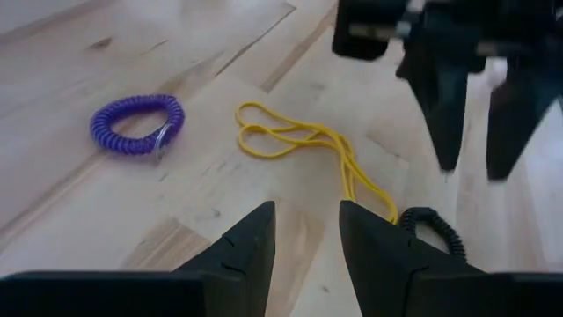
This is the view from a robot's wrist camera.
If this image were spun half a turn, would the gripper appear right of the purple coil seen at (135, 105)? No.
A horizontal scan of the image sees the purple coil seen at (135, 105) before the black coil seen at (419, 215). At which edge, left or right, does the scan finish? Right.
